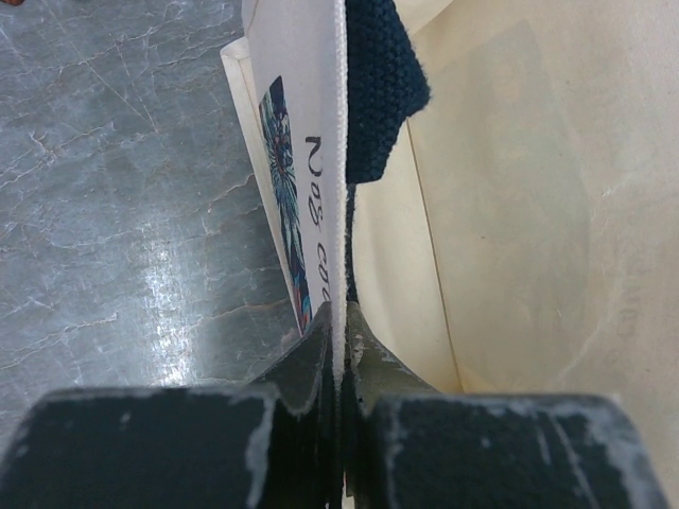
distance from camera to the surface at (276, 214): 0.32 m
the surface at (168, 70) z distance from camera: 0.29 m
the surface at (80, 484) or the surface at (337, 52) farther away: the surface at (337, 52)
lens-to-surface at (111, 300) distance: 0.29 m
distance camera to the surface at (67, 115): 0.27 m
